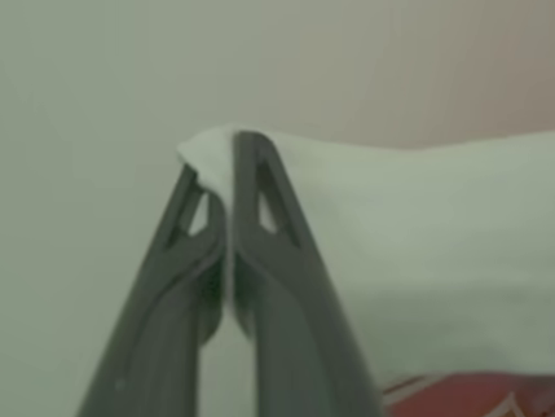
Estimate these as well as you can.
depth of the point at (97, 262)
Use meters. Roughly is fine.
0.38 m
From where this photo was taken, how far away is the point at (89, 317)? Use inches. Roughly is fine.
16 in
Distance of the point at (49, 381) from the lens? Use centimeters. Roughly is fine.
41 cm
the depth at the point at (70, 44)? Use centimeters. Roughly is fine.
33 cm
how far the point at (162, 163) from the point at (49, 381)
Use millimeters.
165 mm
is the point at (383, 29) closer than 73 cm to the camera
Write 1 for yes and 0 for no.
1
